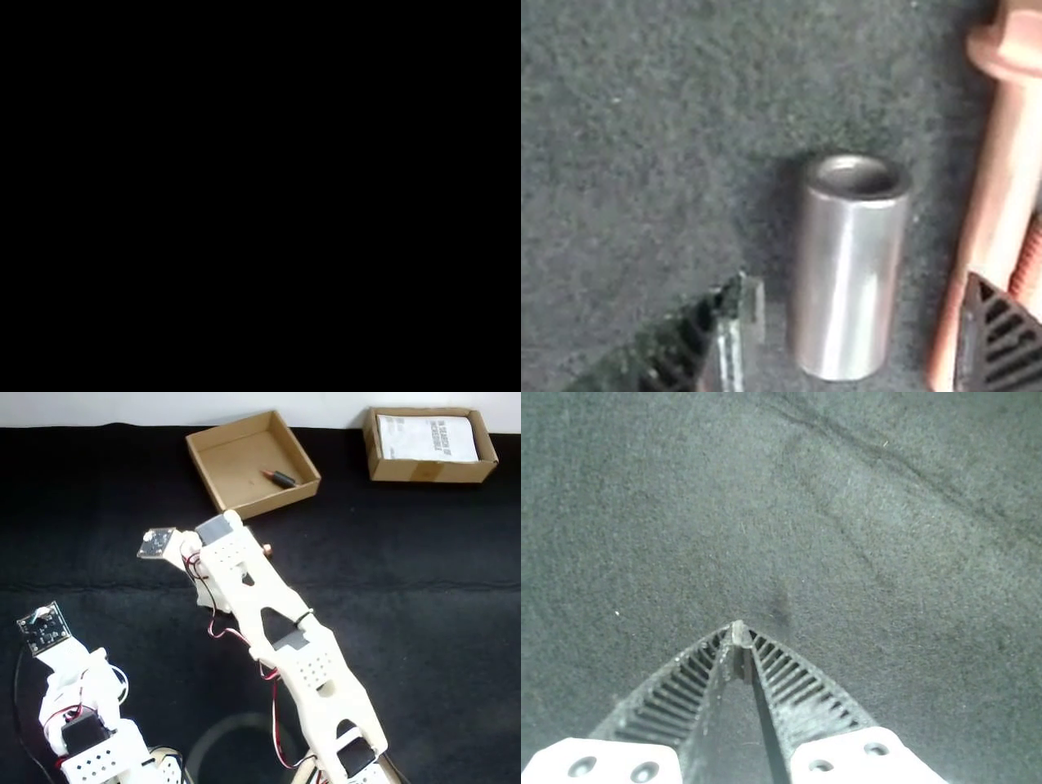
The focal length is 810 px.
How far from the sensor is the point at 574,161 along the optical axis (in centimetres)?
14.5

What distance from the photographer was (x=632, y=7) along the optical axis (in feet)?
0.429

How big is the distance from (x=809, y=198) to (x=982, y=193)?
0.030m

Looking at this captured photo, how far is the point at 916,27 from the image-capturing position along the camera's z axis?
0.427ft

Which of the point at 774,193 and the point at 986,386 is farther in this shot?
the point at 774,193

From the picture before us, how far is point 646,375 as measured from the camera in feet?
0.352

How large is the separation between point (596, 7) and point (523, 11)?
1.2 cm

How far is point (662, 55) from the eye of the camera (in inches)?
5.30

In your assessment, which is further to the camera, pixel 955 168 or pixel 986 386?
pixel 955 168

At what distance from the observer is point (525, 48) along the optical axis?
5.33 inches

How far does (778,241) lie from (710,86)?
0.107ft

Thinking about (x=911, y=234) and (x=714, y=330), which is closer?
(x=714, y=330)

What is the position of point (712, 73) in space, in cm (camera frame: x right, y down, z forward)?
(-1.2, -2.1, 13.6)

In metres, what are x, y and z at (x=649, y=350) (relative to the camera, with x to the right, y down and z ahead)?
(-0.018, 0.021, 0.112)

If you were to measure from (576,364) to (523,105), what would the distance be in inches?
2.25

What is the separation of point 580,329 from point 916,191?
0.238 feet

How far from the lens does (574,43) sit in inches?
5.30

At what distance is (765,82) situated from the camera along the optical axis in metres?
0.136

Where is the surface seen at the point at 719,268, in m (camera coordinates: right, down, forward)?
(-0.012, 0.014, 0.155)

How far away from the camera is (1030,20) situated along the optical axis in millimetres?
118
